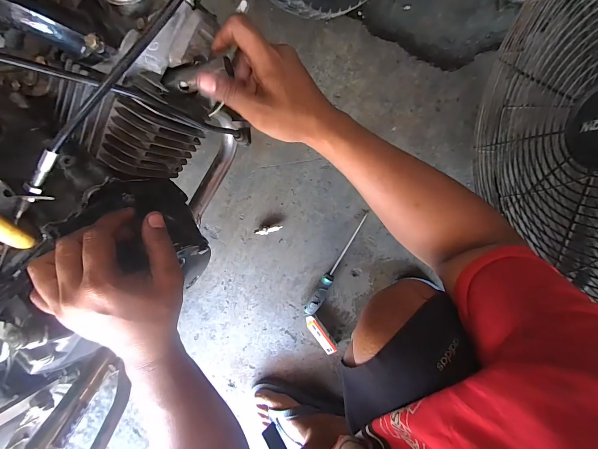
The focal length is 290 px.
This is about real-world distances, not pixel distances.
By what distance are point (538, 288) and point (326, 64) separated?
0.51 meters

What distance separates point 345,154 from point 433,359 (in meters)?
0.19

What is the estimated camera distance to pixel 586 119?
295 millimetres

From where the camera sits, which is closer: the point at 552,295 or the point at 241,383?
the point at 552,295

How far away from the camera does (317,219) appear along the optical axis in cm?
60.1

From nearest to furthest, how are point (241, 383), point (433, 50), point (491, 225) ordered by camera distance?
point (491, 225)
point (433, 50)
point (241, 383)

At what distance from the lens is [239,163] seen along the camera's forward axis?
2.004ft

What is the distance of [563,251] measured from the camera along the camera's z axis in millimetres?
333

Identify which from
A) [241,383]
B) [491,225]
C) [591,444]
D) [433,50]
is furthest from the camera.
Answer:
[241,383]

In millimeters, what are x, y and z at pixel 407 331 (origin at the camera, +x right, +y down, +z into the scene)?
(87, 86, 235)

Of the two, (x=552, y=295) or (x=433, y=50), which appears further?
(x=433, y=50)

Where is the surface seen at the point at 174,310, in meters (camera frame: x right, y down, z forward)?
(-0.112, 0.077, 0.262)

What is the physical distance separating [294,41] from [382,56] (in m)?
0.17

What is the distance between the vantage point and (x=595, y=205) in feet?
0.97

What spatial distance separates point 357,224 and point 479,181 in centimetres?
22.3

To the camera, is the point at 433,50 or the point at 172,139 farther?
the point at 433,50

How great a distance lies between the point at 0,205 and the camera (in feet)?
0.76

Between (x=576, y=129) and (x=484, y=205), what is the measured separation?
0.13 meters

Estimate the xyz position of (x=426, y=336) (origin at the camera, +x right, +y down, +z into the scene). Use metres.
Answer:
(0.101, 0.088, 0.231)

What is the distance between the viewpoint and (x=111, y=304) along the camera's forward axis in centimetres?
22.5

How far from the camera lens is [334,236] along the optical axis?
1.969 ft

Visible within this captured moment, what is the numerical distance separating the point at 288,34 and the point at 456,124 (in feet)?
1.21

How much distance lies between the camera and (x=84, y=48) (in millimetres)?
239
